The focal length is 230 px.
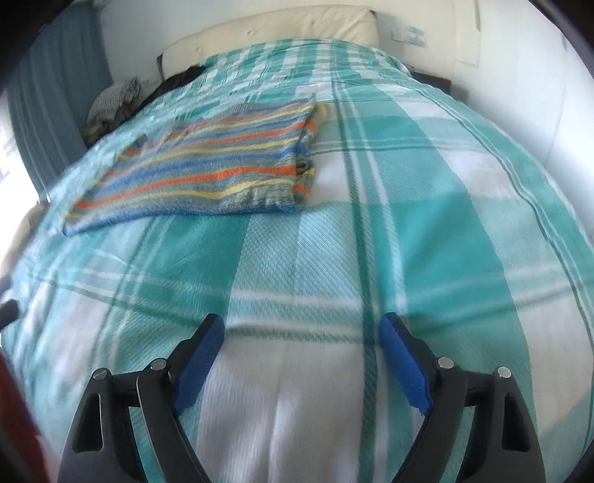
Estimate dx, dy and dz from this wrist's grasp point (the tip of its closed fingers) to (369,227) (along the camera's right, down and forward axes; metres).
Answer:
(0.041, -0.053, 0.002)

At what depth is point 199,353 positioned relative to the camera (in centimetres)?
7.6

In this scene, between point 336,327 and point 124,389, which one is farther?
point 336,327

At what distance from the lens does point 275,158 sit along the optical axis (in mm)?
201

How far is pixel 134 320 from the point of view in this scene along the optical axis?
0.359 feet

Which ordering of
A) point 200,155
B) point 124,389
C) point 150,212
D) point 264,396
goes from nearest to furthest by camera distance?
1. point 124,389
2. point 264,396
3. point 150,212
4. point 200,155

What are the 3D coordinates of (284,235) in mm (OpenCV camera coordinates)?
(-9, -12, 138)

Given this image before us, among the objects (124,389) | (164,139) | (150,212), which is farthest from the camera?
(164,139)

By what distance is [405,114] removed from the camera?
242 mm

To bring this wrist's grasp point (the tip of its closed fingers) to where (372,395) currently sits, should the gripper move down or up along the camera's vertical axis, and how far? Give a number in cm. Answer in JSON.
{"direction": "down", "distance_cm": 2.1}

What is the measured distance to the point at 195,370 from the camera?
0.228 ft

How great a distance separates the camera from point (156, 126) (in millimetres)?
385

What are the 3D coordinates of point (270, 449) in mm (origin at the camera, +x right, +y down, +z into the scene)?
(-12, 76, 66)

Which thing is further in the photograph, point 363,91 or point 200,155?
point 363,91

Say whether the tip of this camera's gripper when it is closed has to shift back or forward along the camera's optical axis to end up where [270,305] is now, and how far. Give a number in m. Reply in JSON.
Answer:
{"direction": "back", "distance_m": 0.021}

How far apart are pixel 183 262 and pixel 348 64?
1221 millimetres

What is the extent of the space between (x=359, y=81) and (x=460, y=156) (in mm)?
412

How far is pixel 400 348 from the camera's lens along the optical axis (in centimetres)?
7.7

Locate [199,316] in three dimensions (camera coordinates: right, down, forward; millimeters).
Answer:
(-53, 33, 111)

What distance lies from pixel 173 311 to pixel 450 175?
8.86 inches

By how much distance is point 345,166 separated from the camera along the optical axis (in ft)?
0.580

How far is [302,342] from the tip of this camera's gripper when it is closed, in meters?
0.035

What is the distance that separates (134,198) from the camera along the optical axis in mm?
204

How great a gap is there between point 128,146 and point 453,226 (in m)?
0.548

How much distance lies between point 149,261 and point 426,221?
7.46 inches

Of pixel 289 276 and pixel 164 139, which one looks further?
pixel 164 139

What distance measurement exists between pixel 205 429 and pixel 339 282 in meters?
0.095
